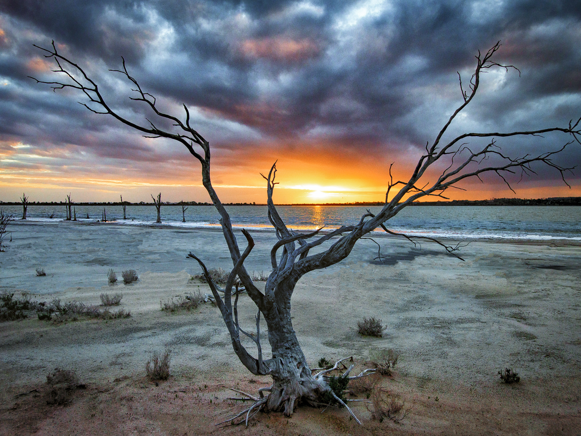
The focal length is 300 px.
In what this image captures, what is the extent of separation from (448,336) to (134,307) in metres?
8.15

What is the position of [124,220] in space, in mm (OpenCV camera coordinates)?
(-37161, 583, 66870)

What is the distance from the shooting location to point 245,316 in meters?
8.20

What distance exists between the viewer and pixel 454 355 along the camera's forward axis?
573 centimetres

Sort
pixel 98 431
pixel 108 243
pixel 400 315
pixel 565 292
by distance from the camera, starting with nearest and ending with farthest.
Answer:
pixel 98 431
pixel 400 315
pixel 565 292
pixel 108 243

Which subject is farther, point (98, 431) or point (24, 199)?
point (24, 199)

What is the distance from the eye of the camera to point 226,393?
14.6 ft

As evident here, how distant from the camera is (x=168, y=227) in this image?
150ft

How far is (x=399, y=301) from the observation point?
9.58m

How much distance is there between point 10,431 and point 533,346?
832 cm

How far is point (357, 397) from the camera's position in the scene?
419 cm

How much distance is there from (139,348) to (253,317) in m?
2.94

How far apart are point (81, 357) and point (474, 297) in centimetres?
1071

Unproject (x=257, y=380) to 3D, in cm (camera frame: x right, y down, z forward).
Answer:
(-54, 268, 495)

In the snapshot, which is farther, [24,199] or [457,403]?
[24,199]

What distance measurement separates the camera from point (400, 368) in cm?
522

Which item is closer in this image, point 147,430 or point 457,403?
point 147,430

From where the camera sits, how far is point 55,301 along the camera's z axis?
805 centimetres

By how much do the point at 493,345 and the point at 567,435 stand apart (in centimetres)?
281

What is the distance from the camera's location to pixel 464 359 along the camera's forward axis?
552cm

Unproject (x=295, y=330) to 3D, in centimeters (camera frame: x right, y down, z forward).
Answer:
(13, 271, 722)

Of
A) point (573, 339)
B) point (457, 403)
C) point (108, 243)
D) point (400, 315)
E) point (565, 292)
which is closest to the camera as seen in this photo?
point (457, 403)

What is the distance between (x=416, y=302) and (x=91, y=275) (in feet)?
41.3
